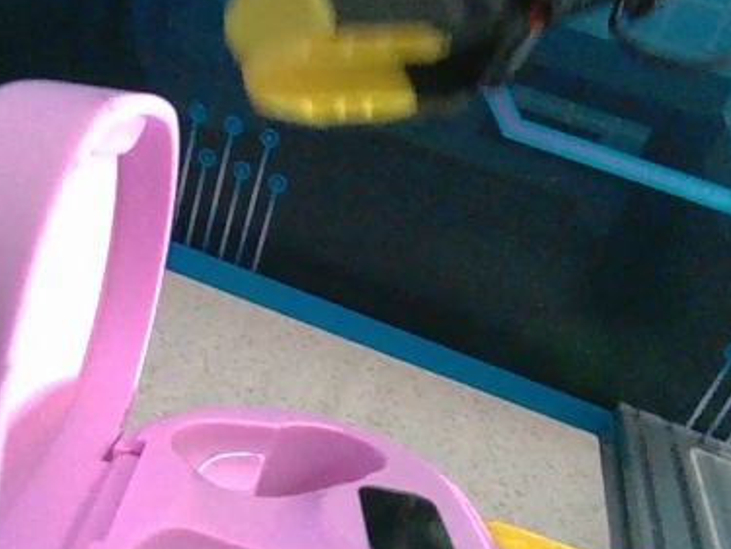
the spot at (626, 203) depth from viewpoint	25.5in
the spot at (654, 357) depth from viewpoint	27.4in
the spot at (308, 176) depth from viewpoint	27.4in
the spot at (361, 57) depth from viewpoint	11.0in
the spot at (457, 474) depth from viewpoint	22.0in
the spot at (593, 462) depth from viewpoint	24.7in
